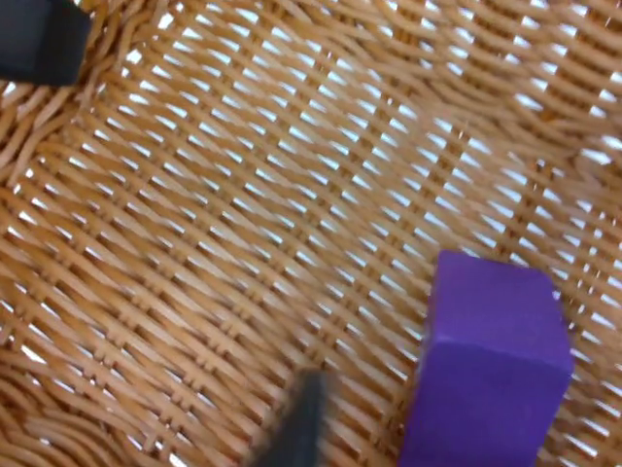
Give the depth of pixel <49, 164> relative to the camera. Approx. 20.7 centimetres.
Quick check: how far is pixel <41, 166> from pixel <49, 164>? Approx. 0.3 centimetres.
what depth is pixel <41, 166> at Approx. 20.7 centimetres.
